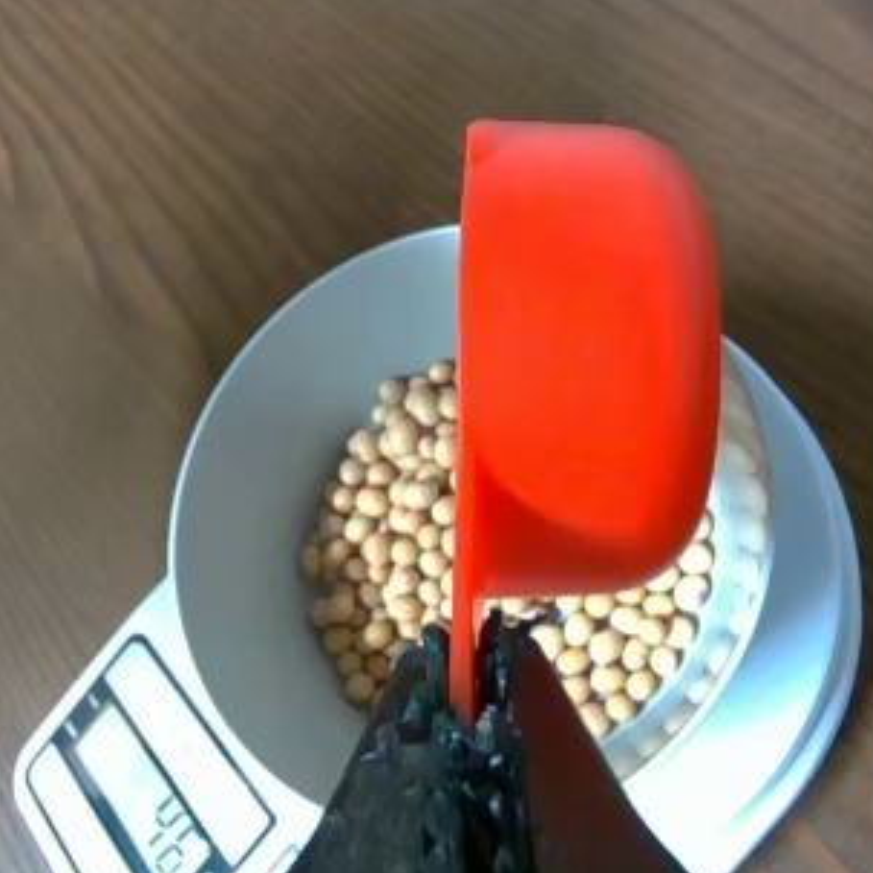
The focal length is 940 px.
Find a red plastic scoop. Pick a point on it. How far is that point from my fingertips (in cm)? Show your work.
Where the fingertips would meet: at (441, 730), depth ≈ 9.5 cm
Red plastic scoop: at (589, 292), depth ≈ 9.8 cm
Forward = object depth − fingertip depth = 9.8 − 9.5 = 0.3 cm
Right of the fingertips ≈ 1.5 cm
Down from the fingertips ≈ -4.5 cm
Total distance = √(forward² + right² + down²) = √(0.3² + 1.5² + (-4.5)²) = 4.8 cm
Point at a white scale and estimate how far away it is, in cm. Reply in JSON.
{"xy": [168, 822], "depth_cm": 24.0}
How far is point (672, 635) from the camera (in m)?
0.189
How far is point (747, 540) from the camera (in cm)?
16.0
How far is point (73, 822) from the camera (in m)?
0.251
